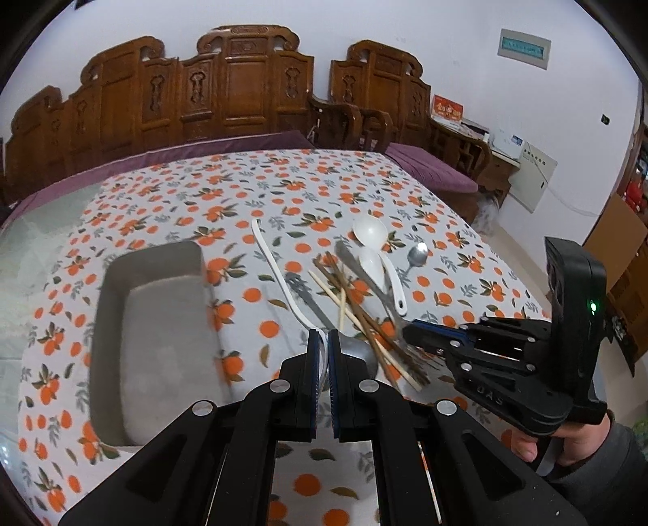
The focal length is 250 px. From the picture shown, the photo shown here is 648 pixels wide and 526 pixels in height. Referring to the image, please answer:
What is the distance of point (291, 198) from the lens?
441 mm

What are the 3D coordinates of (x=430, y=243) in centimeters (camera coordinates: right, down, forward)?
(18.7, -5.5, 40.5)

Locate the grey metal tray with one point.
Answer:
(121, 323)

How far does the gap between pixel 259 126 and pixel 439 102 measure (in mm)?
1207

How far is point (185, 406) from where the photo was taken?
175 millimetres

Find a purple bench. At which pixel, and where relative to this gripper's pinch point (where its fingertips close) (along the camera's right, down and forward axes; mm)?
(438, 173), offset (514, -491, 839)

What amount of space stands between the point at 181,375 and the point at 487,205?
1894 millimetres

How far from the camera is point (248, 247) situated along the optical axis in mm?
333

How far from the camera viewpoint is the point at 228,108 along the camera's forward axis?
0.96 metres

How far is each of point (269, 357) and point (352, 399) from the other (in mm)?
168

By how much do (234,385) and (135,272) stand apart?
0.18 m

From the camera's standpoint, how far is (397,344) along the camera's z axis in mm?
257

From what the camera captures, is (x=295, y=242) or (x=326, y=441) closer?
(x=326, y=441)

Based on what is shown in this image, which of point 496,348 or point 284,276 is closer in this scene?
point 496,348

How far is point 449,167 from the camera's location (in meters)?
1.15

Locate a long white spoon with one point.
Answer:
(272, 266)

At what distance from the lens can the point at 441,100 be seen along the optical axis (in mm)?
1252

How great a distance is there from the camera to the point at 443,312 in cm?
29.9

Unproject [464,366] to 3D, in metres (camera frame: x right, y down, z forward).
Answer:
(0.091, 0.059, 0.134)

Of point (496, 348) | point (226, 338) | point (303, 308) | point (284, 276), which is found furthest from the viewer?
point (284, 276)
